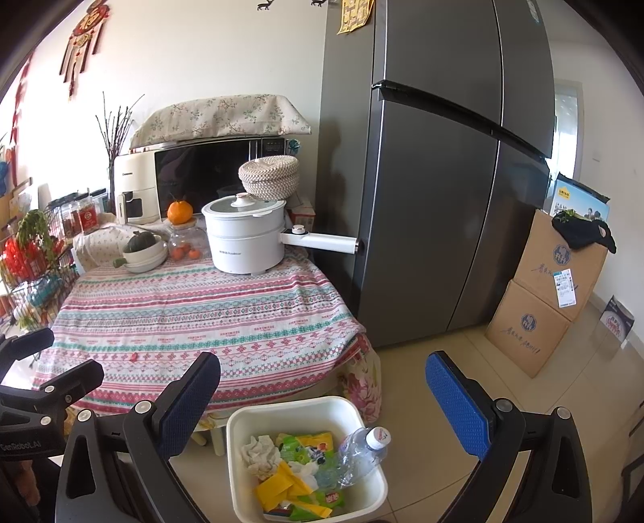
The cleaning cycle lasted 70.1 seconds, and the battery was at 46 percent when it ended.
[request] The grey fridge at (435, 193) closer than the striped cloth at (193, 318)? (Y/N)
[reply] N
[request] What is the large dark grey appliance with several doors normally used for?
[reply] Keeping food cold
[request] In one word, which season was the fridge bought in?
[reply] Unknown
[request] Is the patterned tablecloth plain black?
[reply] No, it is striped and colourful
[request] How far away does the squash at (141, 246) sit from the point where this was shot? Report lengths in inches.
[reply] 24.3 inches
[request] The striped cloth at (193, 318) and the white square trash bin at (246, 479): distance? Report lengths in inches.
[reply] 13.7 inches
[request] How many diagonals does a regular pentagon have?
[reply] A regular pentagon has five diagonals.
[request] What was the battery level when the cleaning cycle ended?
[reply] The battery was at 46 percent.
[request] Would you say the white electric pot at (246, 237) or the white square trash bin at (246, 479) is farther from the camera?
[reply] the white electric pot
